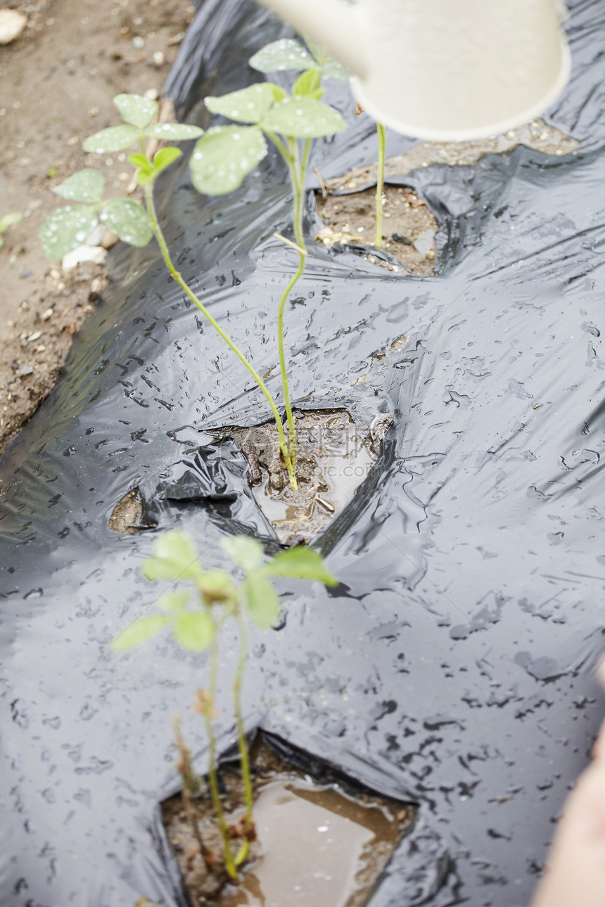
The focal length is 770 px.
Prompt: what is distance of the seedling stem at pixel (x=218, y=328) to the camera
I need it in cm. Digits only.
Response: 45.8

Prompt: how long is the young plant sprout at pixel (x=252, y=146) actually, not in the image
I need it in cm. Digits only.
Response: 20.2

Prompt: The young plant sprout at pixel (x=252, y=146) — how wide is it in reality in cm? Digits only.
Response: 7.2

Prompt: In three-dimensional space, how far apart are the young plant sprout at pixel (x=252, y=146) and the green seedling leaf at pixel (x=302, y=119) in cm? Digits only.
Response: 2.8

